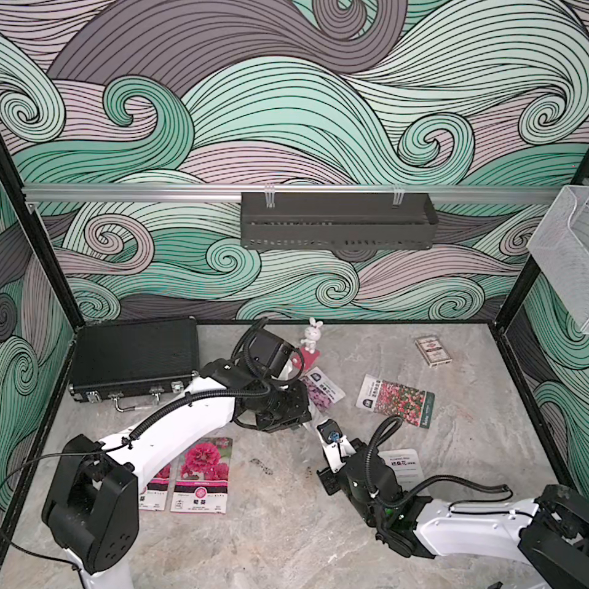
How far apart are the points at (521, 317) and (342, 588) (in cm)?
85.3
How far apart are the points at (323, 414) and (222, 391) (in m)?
0.487
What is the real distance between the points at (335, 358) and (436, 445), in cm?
32.7
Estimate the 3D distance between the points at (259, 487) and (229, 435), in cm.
14.2
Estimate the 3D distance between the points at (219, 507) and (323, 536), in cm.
21.2
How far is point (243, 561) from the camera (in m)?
0.839
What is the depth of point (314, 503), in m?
0.907
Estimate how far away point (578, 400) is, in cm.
99.0
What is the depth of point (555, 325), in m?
1.062
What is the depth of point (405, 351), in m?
1.164
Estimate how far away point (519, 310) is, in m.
1.206
